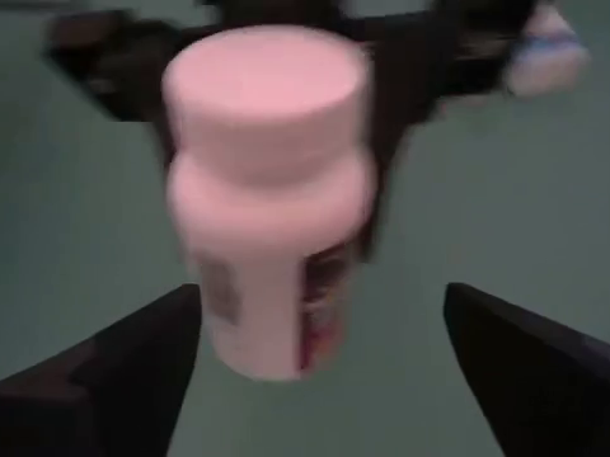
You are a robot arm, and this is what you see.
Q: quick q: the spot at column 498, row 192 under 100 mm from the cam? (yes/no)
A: no
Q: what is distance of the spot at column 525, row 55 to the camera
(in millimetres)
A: ~319 mm
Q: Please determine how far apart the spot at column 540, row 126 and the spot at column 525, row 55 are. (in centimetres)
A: ~5.6 cm
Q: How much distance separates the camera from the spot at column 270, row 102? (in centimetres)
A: ~8.1 cm
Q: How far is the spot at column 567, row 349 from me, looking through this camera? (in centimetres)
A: ~7.0 cm
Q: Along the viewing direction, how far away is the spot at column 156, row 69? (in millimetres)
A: ~151 mm
